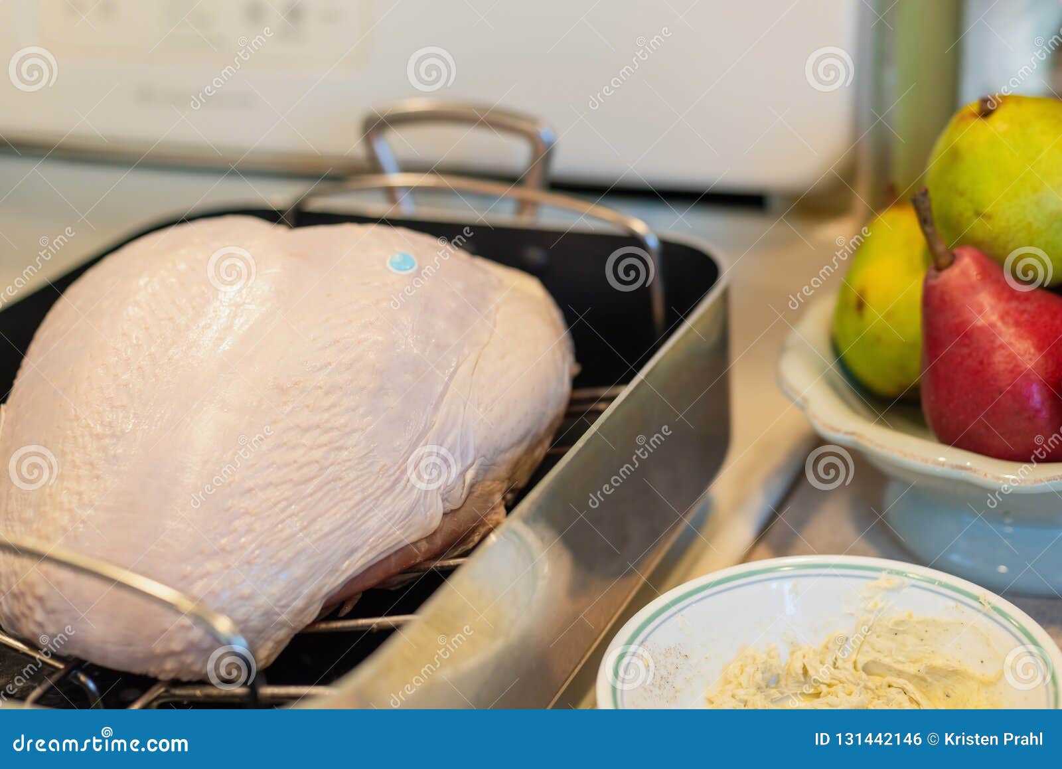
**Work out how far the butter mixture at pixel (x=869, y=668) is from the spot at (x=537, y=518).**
About 13.0 centimeters, straight-line.

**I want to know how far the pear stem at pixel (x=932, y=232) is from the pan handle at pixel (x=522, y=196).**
Approximately 19.7 centimeters.

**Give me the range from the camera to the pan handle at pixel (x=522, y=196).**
Depth: 73.1 centimeters.

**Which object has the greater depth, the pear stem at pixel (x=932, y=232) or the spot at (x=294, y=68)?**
It's the spot at (x=294, y=68).

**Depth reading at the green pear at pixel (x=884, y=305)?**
I'd estimate 65.9 centimeters.

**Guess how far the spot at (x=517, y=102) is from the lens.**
81.3 centimeters.

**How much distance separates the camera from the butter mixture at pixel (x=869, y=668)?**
I'd estimate 56.9 centimeters.

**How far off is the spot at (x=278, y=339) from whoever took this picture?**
Somewhere near 60.0 centimeters.

